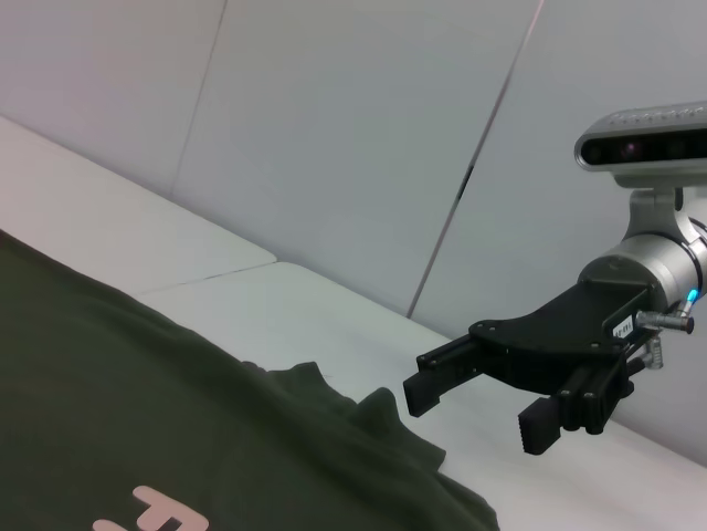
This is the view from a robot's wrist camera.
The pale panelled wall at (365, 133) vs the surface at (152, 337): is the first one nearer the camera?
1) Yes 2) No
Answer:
2
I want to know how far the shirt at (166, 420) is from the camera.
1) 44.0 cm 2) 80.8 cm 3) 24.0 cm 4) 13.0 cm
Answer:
1
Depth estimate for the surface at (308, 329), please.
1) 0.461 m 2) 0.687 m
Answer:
2
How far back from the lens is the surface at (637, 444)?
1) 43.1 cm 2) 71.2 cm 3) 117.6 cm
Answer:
2
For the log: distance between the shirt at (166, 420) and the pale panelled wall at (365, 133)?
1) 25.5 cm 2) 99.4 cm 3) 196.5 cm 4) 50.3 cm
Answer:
4
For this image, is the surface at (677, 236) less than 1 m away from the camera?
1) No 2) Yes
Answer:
2
